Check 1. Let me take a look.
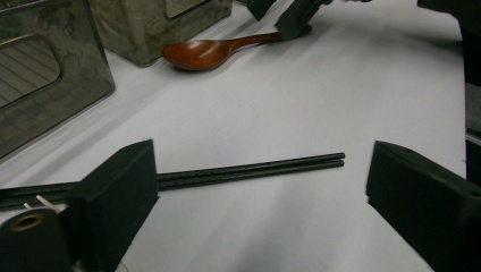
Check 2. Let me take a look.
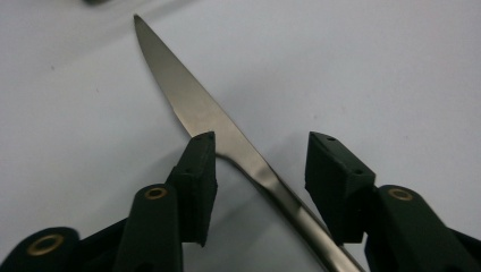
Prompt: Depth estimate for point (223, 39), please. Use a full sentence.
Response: Looking through the camera, point (223, 39) is about 5.8 inches away.

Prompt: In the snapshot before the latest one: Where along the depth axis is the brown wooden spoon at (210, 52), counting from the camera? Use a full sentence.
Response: The brown wooden spoon at (210, 52) sits 8.9 inches from the camera.

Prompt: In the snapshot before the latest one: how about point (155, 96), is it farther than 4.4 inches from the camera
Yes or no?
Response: yes

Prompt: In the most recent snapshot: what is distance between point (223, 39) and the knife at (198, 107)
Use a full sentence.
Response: The real-world distance between point (223, 39) and the knife at (198, 107) is approximately 1.9 inches.

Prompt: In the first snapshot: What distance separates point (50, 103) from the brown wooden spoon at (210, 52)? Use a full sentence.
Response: The segment joining point (50, 103) and the brown wooden spoon at (210, 52) has a length of 5.1 inches.

